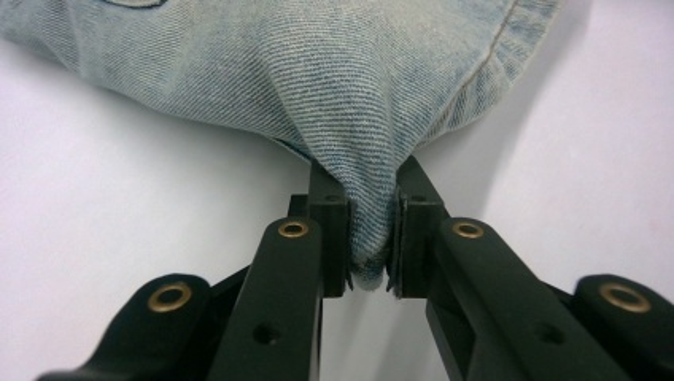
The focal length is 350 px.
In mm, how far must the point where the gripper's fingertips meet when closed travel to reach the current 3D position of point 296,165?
42

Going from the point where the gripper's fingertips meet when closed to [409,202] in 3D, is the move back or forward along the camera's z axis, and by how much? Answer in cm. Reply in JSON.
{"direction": "back", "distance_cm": 2.8}

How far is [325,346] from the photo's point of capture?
0.111 m

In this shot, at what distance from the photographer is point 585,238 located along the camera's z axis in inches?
4.81

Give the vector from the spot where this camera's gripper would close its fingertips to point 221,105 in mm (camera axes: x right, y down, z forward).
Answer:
(-47, -30, 1)

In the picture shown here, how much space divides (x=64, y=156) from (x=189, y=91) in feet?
0.271

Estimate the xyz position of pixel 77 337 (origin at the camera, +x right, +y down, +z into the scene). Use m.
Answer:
(-0.088, 0.050, 0.116)

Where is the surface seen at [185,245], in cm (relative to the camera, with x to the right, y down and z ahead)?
(-5.7, 2.1, 13.0)

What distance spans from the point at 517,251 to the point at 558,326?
0.076 m

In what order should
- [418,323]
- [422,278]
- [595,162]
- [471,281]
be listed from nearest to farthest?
[471,281] < [422,278] < [418,323] < [595,162]

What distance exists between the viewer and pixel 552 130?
0.473 feet

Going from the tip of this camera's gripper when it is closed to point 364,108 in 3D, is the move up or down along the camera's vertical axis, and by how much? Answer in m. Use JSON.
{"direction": "up", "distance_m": 0.024}

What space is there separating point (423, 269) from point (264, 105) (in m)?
0.067

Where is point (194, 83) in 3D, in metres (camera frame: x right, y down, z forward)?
(-0.047, -0.036, 0.114)

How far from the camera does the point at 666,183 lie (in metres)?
0.131

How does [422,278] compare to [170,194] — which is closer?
[422,278]

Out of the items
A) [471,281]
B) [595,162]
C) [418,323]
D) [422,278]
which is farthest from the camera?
[595,162]

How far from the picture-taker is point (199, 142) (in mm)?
152

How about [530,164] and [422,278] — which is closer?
[422,278]

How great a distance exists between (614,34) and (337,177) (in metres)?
0.171

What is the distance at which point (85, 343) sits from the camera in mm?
115

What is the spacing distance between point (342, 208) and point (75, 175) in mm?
130

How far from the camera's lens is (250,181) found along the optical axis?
5.56 inches

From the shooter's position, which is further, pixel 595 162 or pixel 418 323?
pixel 595 162

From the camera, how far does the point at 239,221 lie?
0.437 ft

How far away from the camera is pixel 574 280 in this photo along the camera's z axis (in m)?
0.116

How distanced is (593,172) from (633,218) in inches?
0.83
